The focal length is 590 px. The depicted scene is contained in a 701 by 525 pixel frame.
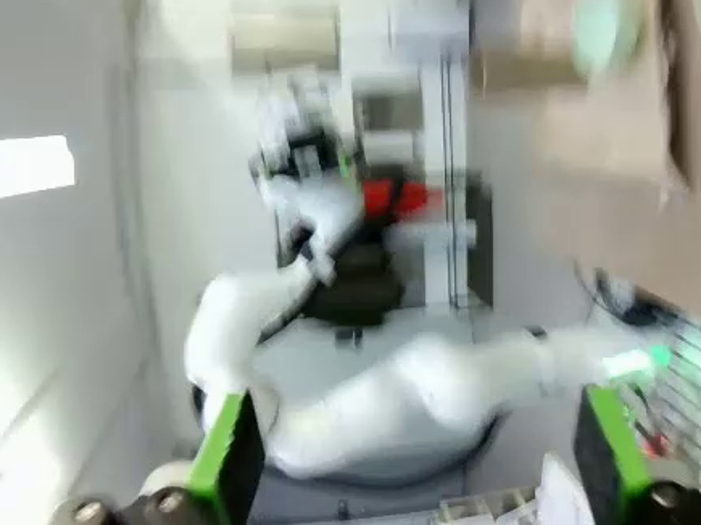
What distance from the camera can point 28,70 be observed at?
101.49 inches

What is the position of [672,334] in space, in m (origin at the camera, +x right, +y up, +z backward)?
(0.496, -0.116, -0.808)

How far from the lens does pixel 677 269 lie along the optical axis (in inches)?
23.02

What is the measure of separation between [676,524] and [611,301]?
0.94m

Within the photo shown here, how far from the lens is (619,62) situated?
608 millimetres

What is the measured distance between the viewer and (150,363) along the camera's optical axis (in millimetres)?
4169

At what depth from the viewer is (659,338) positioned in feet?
2.74

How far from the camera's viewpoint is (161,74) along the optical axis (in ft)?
13.06

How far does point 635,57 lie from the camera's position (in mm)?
608

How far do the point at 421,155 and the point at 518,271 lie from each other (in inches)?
48.46

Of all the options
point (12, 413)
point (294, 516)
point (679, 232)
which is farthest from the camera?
point (294, 516)

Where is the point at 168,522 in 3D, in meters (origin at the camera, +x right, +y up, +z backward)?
(-0.033, -0.046, -0.095)

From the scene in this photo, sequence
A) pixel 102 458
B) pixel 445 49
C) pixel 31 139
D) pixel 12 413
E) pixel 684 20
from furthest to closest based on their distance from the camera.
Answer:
pixel 445 49, pixel 102 458, pixel 31 139, pixel 12 413, pixel 684 20

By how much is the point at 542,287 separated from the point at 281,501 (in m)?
2.60

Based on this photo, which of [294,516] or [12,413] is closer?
[12,413]

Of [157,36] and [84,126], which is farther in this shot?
[157,36]

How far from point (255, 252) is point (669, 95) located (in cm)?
390.3

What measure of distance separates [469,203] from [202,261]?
2.03m

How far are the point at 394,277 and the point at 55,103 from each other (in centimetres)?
259.0

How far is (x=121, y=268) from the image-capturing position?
3.80 meters

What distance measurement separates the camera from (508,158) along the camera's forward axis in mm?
3320

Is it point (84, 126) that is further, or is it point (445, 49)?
point (445, 49)

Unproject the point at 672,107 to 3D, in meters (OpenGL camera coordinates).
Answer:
(0.349, 0.170, -0.555)
